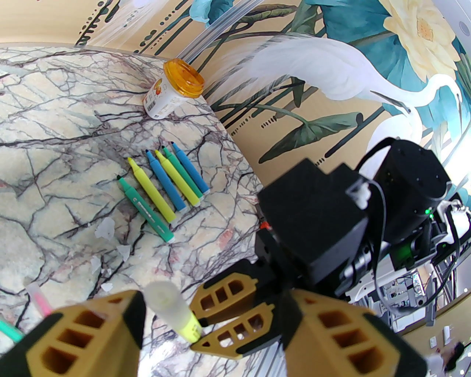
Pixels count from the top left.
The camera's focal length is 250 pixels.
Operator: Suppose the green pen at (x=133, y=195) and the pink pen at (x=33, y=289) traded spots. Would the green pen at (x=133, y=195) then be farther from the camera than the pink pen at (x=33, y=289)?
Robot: No.
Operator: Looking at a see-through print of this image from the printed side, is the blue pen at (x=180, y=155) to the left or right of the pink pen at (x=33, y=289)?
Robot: Right.
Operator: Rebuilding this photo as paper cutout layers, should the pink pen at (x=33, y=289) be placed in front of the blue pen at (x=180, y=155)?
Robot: Yes.
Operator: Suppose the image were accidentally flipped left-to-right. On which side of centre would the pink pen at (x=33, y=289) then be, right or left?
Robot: Right.
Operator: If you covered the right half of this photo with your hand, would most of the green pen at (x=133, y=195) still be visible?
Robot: Yes.
